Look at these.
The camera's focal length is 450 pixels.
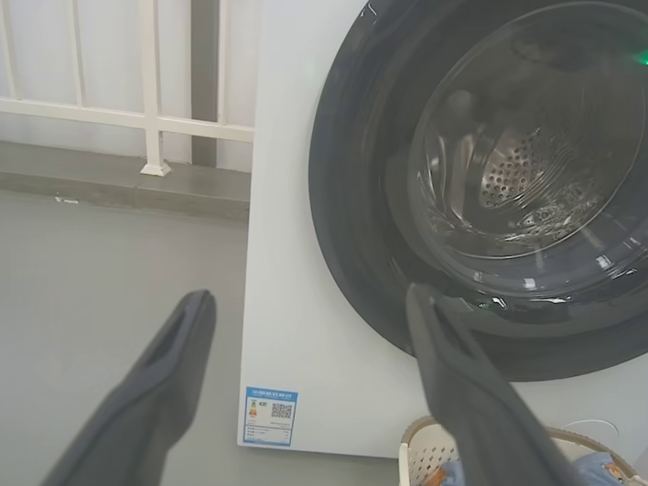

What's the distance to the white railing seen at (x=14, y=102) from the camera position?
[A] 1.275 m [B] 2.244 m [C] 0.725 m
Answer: A
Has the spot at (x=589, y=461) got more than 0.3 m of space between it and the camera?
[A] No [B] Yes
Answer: B
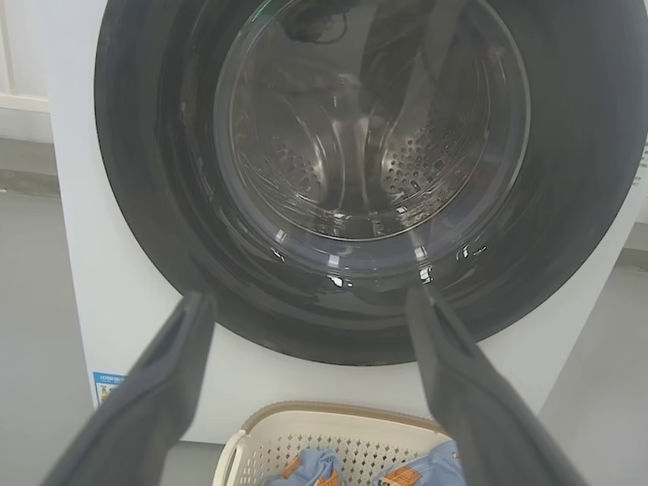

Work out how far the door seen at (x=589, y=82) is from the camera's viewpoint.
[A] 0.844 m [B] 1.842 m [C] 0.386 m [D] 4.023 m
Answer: C
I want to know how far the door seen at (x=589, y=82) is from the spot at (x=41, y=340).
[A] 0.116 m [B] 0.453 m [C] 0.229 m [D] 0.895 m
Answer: D
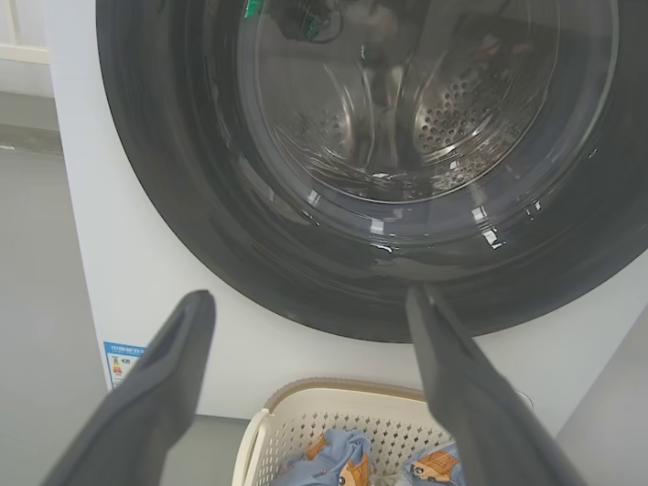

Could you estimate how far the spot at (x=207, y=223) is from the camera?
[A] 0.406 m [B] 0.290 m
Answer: A
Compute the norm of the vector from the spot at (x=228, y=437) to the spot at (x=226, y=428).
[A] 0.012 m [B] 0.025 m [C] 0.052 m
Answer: A
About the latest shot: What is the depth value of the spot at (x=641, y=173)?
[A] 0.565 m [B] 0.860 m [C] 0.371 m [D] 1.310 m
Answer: C
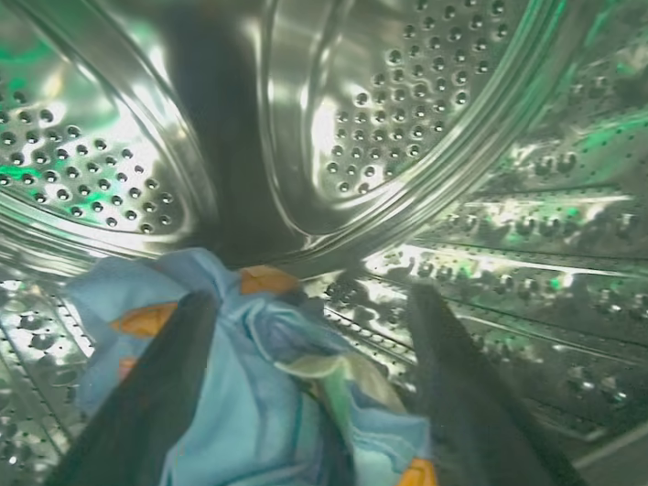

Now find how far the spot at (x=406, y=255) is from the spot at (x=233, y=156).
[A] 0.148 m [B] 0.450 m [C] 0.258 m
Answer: A
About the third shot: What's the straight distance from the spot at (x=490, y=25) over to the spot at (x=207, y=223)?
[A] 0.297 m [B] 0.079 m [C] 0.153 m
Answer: A
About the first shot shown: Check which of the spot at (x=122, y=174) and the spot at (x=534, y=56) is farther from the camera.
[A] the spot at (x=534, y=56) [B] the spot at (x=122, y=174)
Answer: B
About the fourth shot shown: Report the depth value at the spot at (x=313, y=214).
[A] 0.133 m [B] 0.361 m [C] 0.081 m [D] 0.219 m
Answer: B
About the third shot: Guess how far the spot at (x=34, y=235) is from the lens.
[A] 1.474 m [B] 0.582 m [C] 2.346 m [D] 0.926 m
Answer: D
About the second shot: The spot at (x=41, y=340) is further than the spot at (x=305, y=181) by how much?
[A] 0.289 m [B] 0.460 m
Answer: A
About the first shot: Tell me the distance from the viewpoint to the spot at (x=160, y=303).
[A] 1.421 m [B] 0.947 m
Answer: B
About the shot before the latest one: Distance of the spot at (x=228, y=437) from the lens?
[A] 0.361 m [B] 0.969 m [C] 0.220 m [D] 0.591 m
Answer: D
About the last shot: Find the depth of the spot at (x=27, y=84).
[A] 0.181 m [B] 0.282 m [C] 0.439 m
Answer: B
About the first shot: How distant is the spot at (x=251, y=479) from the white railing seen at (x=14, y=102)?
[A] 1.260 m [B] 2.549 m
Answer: A
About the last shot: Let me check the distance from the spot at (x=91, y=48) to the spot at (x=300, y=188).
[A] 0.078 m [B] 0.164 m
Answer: B
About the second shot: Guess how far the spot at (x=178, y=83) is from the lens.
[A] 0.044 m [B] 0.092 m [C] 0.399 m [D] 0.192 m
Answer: C
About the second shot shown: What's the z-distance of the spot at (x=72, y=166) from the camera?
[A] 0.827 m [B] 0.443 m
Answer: B
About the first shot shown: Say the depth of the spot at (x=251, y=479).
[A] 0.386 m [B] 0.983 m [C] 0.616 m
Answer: C
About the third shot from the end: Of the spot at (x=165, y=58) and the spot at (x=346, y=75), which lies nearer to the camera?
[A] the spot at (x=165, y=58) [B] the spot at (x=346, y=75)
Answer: A
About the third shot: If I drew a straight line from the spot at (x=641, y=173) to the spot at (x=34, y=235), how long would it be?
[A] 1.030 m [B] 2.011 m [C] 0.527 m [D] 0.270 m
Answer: A
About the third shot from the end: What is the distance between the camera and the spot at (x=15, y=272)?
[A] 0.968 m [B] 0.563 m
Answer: A
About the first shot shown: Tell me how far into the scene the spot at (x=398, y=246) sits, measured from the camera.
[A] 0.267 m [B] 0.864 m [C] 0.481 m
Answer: C
